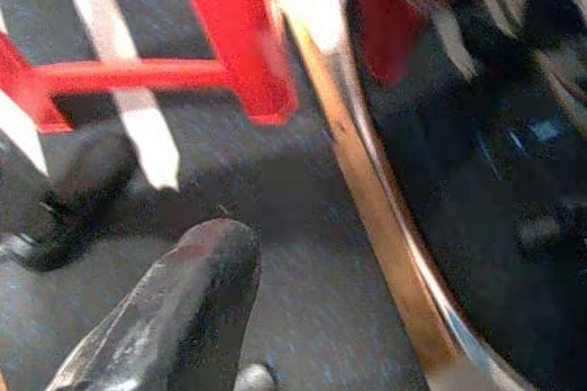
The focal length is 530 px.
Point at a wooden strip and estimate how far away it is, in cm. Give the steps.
Location: (430, 339)
Endpoints: (285, 11), (442, 364)
Size in pixels = √((442 − 285)² + (364 − 11)²) = 386 px
Physical size ≈ 53.4 cm
Depth = focal length × physical size ÷ size in pixels = 530 × 53.4 ÷ 386 = 73.3 cm
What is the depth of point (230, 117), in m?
0.689
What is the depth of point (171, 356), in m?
0.061
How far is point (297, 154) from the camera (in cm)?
68.9
